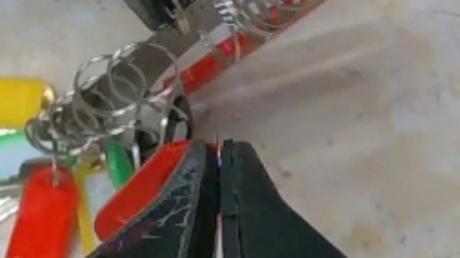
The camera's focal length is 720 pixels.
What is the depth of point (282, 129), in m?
0.30
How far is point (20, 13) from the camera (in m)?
0.32
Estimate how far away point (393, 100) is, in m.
0.30
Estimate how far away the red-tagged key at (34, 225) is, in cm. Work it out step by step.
Physical size ~ 2.2 cm
Endpoints: (14, 220), (69, 235)
Size in the image = sqrt((69 - 14)**2 + (235 - 220)**2) = 57 px
Distance from the camera = focal length * physical size / size in the image = 720 * 2.2 / 57 = 27.8 cm
